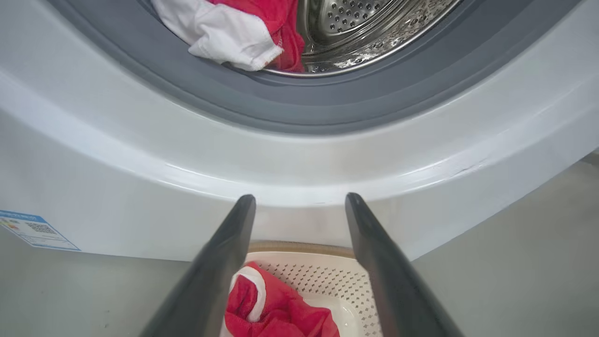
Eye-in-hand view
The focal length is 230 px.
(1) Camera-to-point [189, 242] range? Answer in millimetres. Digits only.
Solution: 332
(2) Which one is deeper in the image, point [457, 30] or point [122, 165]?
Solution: point [122, 165]
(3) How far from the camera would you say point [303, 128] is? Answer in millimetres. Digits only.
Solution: 206
